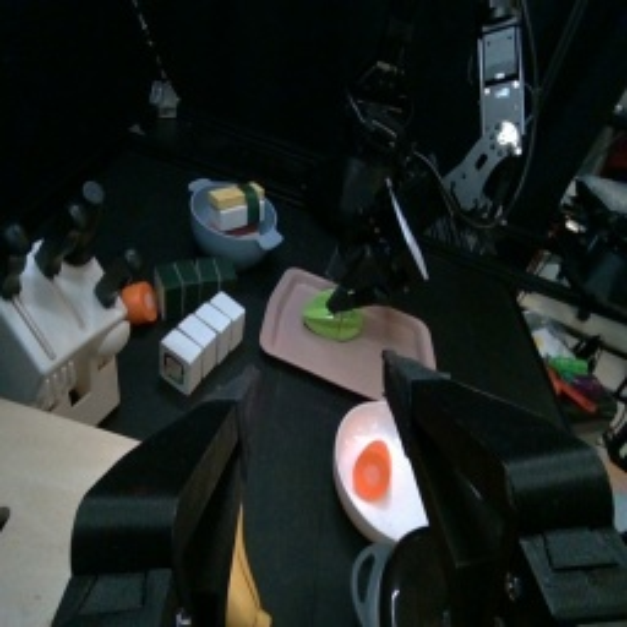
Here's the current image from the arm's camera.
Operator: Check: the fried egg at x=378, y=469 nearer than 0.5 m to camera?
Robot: yes
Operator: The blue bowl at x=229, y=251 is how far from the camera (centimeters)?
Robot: 50.0 cm or so.
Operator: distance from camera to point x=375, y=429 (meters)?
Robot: About 0.398 m from the camera.
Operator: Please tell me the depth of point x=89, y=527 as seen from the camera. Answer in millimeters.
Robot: It's 69 mm away.
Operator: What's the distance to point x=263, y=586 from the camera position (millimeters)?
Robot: Estimated at 293 mm.
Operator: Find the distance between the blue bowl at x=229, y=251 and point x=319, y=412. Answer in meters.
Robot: They're about 0.204 m apart.
